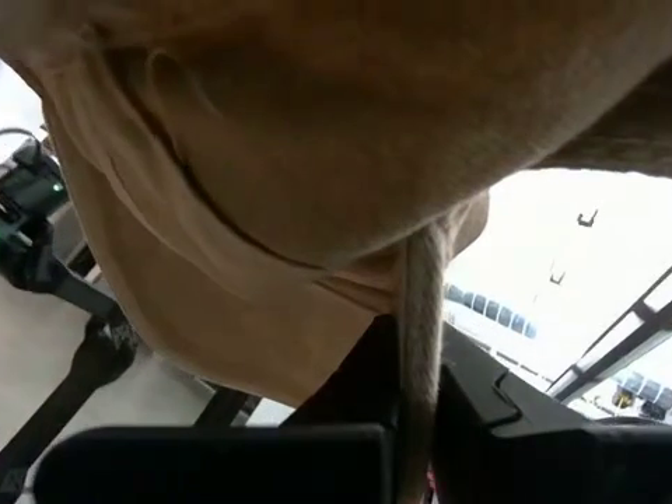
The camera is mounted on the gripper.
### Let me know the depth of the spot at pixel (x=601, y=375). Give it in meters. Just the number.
2.613

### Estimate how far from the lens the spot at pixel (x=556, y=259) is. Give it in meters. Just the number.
3.327

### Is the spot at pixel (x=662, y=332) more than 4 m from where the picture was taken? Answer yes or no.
no

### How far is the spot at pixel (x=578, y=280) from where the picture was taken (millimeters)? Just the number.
3324

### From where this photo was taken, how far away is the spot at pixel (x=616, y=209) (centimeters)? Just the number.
259.1

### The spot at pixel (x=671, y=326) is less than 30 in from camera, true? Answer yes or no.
no

